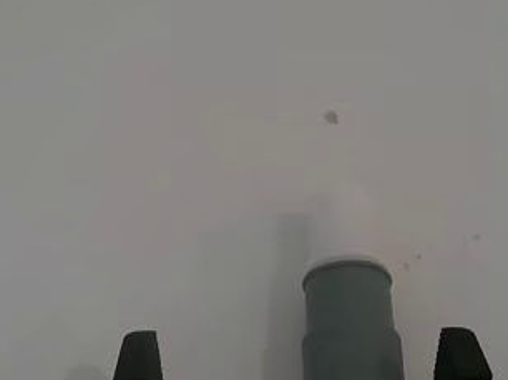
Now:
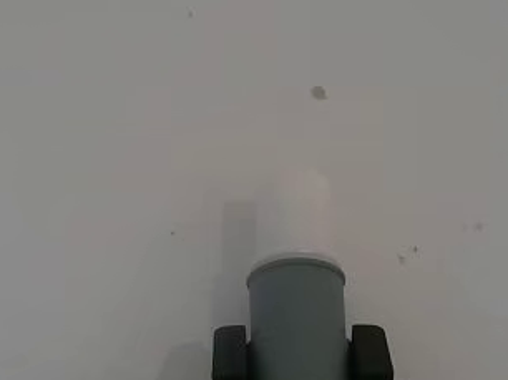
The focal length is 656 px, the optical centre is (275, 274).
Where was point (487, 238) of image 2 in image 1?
[486, 247]
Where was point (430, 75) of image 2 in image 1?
[434, 102]
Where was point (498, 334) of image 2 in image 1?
[497, 334]
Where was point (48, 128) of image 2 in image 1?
[87, 147]
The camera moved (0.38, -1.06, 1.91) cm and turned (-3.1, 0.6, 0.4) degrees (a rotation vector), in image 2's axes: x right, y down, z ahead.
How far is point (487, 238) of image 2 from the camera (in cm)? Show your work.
In image 1: (486, 247)
Lens distortion: small
With the camera's turn undone = (486, 247) rotated by (3.1, -0.6, -0.4) degrees = (479, 210)
Parallax in y = 210 − 238 = -28 px
Pixels from centre = 210 − 274 = -64 px
Depth = (focal length × move down − pixels from centre × move ahead) ÷ parallax = (656 × (-1.06) − (-64) × 1.91) ÷ (-28) = (-695.36 − (-122.24)) ÷ (-28) = -573.12 ÷ (-28) = 20.5 cm
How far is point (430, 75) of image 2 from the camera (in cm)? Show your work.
In image 1: (434, 102)
Lens distortion: small
With the camera's turn undone = (434, 102) rotated by (3.1, -0.6, -0.4) degrees = (428, 63)
Parallax in y = 63 − 75 = -12 px
Pixels from centre = 63 − 274 = -211 px
Depth = (focal length × move down − pixels from centre × move ahead) ÷ parallax = (656 × (-1.06) − (-211) × 1.91) ÷ (-12) = (-695.36 − (-403.01)) ÷ (-12) = -292.35 ÷ (-12) = 24.4 cm
